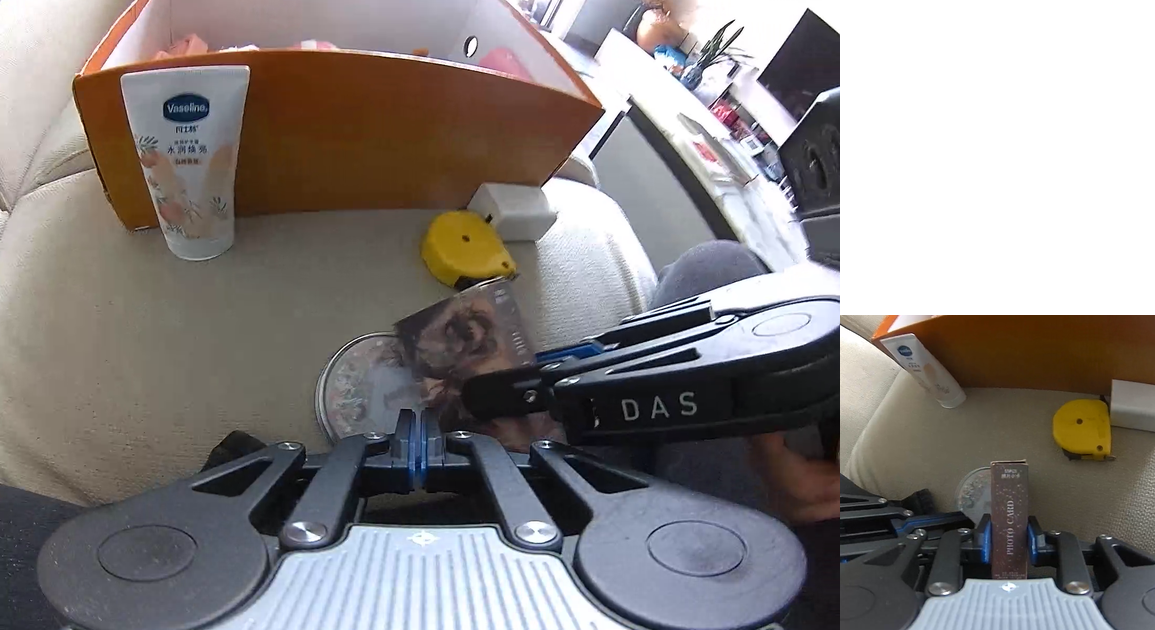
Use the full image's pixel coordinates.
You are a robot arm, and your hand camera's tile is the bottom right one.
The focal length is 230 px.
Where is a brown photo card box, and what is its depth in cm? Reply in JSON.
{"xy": [1010, 511], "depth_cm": 11.4}
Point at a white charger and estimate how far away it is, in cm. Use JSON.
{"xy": [1139, 405], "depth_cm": 15.8}
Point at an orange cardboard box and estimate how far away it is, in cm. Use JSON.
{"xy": [1061, 346], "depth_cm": 15.4}
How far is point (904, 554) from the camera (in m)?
0.071
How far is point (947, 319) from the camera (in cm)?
14.8
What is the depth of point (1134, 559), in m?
0.069
